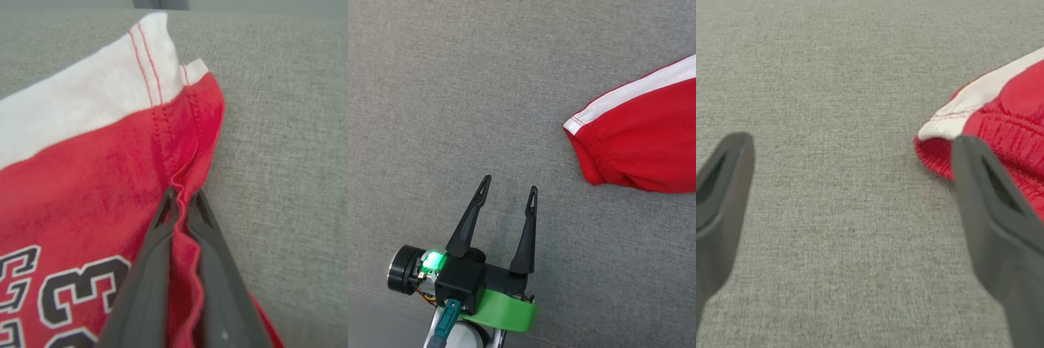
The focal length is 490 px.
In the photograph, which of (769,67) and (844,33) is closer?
(769,67)

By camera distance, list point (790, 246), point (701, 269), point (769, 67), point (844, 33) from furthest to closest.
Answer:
point (844, 33) → point (769, 67) → point (790, 246) → point (701, 269)

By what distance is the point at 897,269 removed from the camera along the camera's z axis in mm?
197

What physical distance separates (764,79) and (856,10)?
12.0cm

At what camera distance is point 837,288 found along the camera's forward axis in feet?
0.628

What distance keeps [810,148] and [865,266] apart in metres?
0.074

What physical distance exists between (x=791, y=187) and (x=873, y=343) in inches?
3.19

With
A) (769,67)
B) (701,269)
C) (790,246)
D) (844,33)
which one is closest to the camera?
(701,269)

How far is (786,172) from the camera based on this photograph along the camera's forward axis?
0.761 ft

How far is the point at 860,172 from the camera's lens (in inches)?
9.14

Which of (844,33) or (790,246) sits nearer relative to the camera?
(790,246)

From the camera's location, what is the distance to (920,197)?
8.71 inches

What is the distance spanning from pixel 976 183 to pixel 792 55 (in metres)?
0.237

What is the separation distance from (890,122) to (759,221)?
9.0 centimetres

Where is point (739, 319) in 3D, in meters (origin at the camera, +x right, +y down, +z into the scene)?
(-0.049, 0.054, 0.182)

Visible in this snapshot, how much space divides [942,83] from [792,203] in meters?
0.122

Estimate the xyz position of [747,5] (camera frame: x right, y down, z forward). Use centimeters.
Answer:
(-10.2, -14.1, 38.3)

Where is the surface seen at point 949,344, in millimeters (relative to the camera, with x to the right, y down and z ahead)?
(28, 60, 178)

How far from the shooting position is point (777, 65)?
0.981 ft

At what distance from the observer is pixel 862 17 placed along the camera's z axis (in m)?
0.358

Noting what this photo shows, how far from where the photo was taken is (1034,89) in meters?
0.210

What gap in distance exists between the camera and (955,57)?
0.306 m

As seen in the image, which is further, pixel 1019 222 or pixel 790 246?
pixel 790 246
